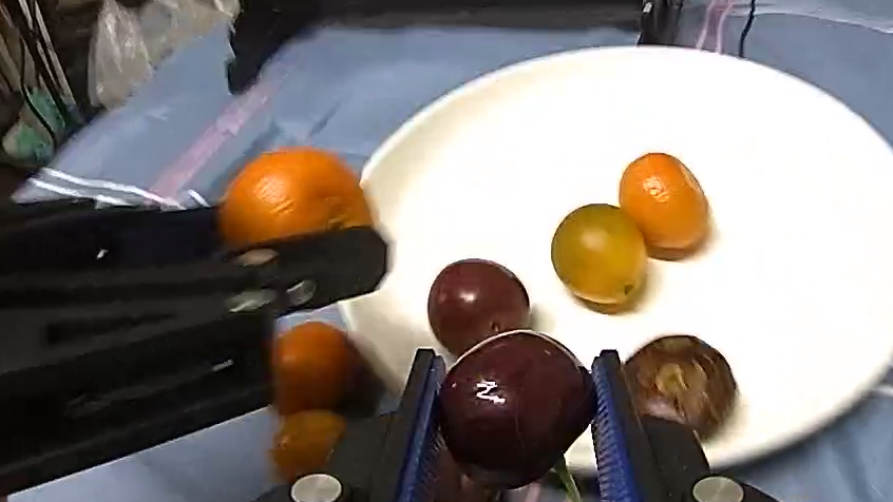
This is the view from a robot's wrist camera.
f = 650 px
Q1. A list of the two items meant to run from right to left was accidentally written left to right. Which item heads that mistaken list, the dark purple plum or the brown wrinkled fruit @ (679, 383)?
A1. the dark purple plum

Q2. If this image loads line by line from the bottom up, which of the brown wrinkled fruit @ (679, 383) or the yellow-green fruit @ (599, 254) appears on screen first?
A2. the brown wrinkled fruit

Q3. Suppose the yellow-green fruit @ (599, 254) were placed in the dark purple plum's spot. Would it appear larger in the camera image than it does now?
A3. yes

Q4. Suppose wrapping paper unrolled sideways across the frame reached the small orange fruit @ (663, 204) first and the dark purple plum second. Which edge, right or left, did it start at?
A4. right

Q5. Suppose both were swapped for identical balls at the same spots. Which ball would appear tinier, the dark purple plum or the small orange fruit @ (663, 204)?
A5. the small orange fruit

